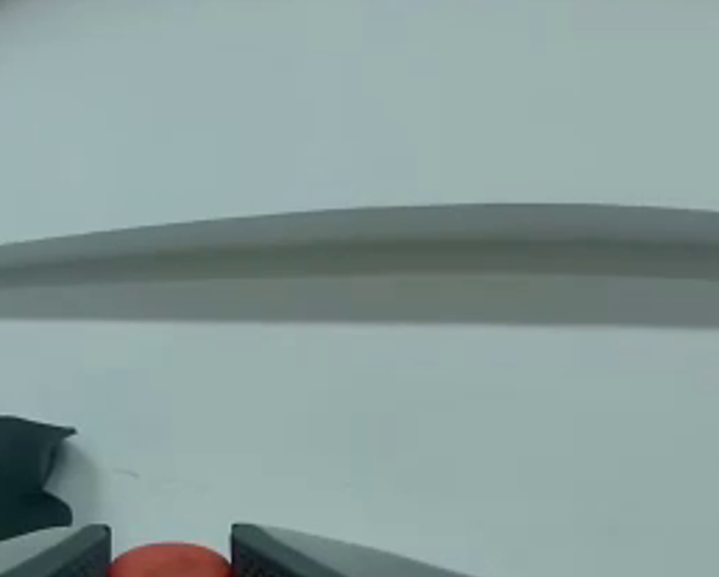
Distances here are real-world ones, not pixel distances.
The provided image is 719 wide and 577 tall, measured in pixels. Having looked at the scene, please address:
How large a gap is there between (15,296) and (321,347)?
84.3 centimetres

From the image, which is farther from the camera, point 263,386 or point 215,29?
point 215,29

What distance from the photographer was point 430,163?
759 millimetres

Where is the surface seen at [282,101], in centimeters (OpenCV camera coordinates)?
(-13.3, -37.6, 82.0)

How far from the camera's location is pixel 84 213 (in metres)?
0.757

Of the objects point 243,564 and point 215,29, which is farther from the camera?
point 215,29

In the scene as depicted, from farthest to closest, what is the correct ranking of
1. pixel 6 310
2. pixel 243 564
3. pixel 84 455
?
pixel 6 310 > pixel 84 455 > pixel 243 564

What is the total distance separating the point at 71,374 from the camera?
802 millimetres

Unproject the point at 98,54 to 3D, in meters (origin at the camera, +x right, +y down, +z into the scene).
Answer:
(-0.658, -0.685, 0.940)

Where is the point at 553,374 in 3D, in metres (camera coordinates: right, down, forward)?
(0.360, 0.149, 0.807)

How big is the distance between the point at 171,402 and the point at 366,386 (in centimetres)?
39.5

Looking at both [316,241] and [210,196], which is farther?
[316,241]

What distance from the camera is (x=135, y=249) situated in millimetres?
839

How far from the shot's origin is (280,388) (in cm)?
79.9

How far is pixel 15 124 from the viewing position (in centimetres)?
88.3

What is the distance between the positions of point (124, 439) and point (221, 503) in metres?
0.257

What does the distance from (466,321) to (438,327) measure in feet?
0.174

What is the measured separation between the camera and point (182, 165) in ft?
2.562

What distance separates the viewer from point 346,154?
0.771 metres

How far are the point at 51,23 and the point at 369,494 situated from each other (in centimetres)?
166.2

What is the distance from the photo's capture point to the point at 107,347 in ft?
2.704

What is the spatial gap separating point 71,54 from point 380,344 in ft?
3.856

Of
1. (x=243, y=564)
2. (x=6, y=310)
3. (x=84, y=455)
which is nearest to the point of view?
(x=243, y=564)
